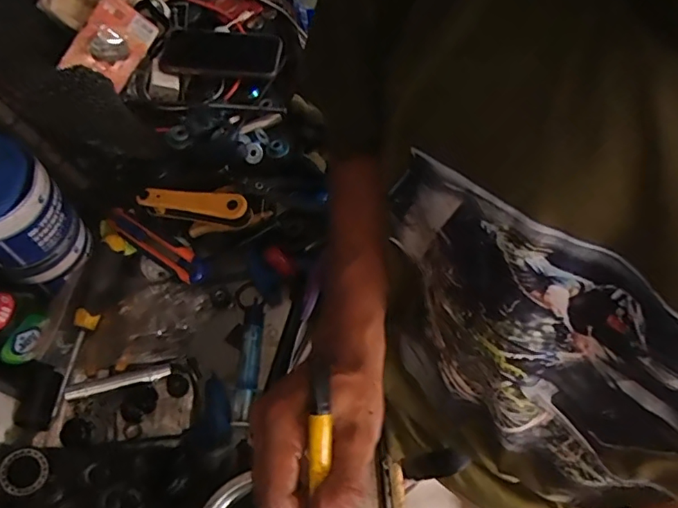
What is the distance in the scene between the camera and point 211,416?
1.723ft

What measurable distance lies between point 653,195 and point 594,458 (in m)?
0.20

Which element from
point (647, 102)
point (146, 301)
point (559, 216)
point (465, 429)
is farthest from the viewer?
point (146, 301)

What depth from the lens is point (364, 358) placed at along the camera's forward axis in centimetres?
34.8

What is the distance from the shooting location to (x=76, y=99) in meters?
0.52

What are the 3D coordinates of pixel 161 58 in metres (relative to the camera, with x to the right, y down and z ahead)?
(-0.233, -0.255, 0.673)

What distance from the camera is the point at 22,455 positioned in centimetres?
48.1

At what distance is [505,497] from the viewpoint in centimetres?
48.0

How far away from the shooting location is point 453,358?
34.7 cm

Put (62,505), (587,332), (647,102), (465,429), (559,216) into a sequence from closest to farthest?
(647,102) → (559,216) → (587,332) → (465,429) → (62,505)

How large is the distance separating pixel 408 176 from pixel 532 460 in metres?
0.22

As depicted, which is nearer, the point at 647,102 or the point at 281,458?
the point at 647,102

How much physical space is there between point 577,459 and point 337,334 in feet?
0.56

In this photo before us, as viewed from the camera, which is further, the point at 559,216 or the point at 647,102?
the point at 559,216

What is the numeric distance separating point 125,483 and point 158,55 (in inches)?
20.46

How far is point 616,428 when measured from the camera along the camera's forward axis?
0.927 ft

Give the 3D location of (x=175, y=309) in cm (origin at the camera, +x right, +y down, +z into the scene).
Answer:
(-18.3, 6.2, 57.0)

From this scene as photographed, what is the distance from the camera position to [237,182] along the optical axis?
0.61 metres

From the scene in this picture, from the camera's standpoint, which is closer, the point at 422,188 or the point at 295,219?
the point at 422,188

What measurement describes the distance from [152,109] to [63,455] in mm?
409

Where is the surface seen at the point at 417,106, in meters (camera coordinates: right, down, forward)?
(0.037, -0.069, 0.248)

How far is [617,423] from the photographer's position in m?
0.28

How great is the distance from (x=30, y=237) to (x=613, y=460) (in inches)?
19.65
